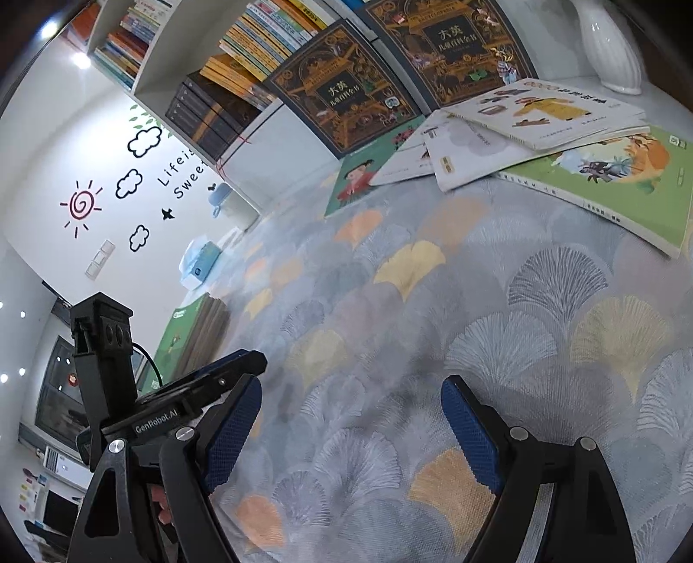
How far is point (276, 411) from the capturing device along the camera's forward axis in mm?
185

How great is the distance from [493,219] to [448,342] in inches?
3.48

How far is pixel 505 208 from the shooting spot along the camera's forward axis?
14.6 centimetres

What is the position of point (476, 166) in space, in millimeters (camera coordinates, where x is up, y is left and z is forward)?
(108, -98, 168)

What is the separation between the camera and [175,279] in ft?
4.747

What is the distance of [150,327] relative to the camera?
130.7cm

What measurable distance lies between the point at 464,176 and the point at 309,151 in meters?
0.453

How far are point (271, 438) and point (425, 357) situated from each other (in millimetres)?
124

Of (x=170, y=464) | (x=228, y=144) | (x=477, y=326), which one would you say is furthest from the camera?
(x=228, y=144)

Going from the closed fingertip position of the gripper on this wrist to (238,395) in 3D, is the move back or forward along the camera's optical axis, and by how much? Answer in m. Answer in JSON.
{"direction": "back", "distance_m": 0.035}

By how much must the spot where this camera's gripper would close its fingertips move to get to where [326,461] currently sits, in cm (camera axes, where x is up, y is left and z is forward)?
(-5.3, 1.4, 0.7)

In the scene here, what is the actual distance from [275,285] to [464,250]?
0.217 meters

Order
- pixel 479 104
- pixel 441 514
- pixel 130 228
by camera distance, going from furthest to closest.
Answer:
pixel 130 228 → pixel 479 104 → pixel 441 514

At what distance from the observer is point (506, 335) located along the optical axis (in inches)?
4.40

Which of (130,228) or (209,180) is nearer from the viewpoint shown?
(130,228)

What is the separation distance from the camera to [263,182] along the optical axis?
2.018 feet

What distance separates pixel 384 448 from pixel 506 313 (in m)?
0.092

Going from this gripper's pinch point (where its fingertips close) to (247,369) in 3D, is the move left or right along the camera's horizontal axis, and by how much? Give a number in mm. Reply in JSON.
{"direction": "left", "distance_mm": 76}

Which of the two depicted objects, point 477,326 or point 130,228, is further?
point 130,228

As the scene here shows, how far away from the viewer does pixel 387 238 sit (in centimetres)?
21.4

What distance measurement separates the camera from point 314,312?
22.3 centimetres

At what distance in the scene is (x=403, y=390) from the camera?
0.134 meters

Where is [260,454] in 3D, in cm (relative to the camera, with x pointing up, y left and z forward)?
(-11.0, 6.5, 16.9)

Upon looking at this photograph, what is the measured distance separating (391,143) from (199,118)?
0.508 m

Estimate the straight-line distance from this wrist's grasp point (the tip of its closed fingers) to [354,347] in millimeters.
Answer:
46

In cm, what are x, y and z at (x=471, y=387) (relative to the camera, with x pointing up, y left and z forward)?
(-3.8, -5.7, 11.1)

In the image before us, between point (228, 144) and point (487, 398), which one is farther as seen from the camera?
point (228, 144)
